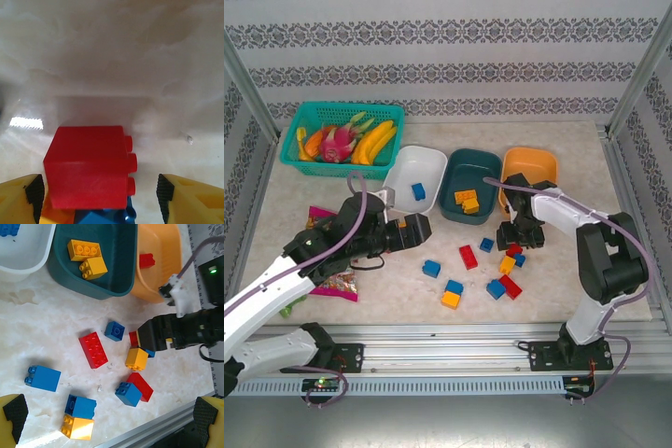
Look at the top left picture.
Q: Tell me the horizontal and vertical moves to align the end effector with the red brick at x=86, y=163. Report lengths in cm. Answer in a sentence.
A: Centering the claw on the red brick at x=86, y=163 means moving it 0.7 cm left and 1.7 cm up.
